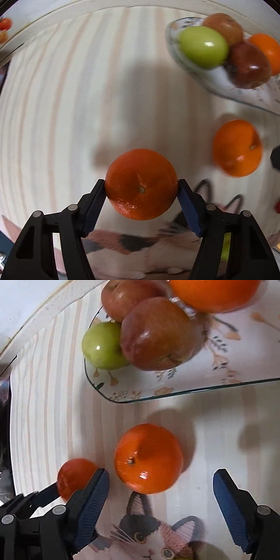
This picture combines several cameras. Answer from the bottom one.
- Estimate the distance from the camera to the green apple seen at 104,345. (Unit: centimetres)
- about 17 cm
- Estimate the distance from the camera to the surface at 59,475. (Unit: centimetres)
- about 21 cm
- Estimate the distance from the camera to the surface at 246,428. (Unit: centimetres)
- about 15 cm
